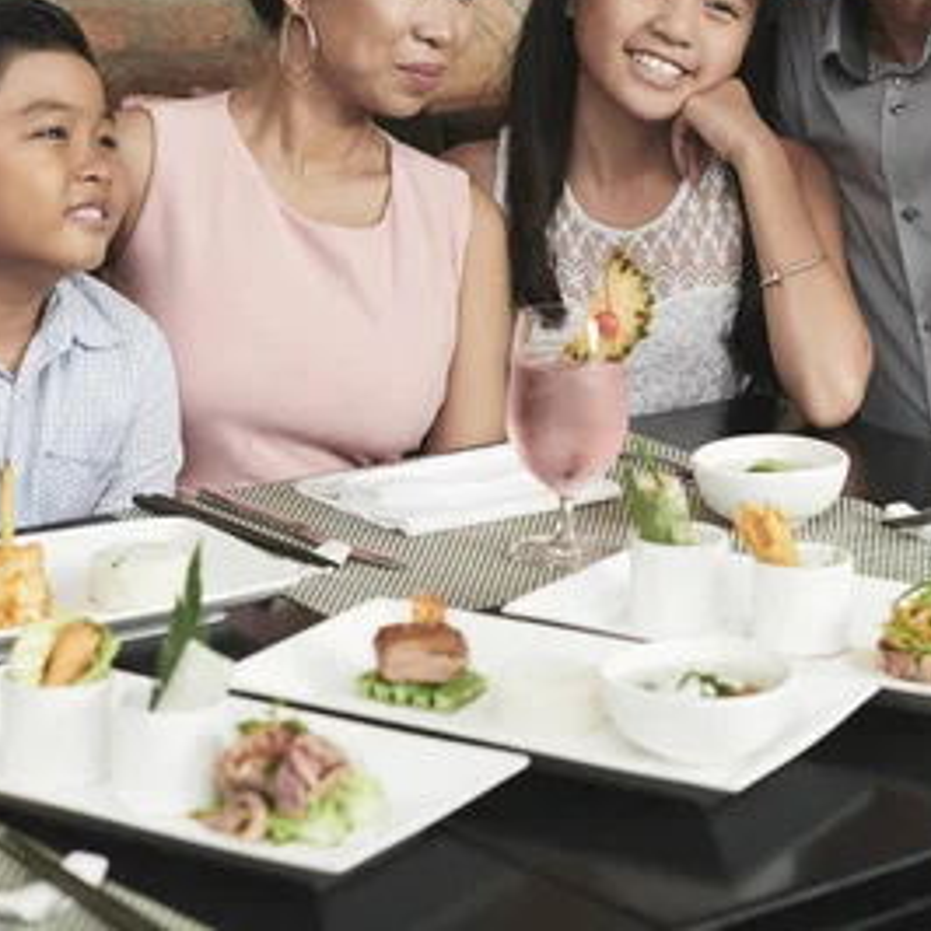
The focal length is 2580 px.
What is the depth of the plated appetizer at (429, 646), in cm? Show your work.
Edge pixels: (357, 681), (486, 682)
Actual size ≈ 7.9 cm
Size in the image = sqrt((486 - 357)^2 + (682 - 681)^2) = 129 px
Distance = focal length * actual size / size in the image = 2580 * 7.9 / 129 = 158.0 cm
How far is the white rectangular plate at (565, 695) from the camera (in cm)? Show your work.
Edge pixels: (266, 647), (817, 740)
Actual size ≈ 34.7 cm
Size in the image = sqrt((817 - 266)^2 + (740 - 647)^2) = 559 px
Distance = focal length * actual size / size in the image = 2580 * 34.7 / 559 = 160.2 cm
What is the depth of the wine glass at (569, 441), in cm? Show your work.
Edge pixels: (562, 320), (546, 566)
Actual size ≈ 18.7 cm
Size in the image = sqrt((562 - 546)^2 + (566 - 320)^2) = 247 px
Distance = focal length * actual size / size in the image = 2580 * 18.7 / 247 = 195.3 cm
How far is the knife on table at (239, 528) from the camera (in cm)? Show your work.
Edge pixels: (139, 496), (342, 566)
Actual size ≈ 16.8 cm
Size in the image = sqrt((342 - 139)^2 + (566 - 496)^2) = 215 px
Distance = focal length * actual size / size in the image = 2580 * 16.8 / 215 = 201.6 cm
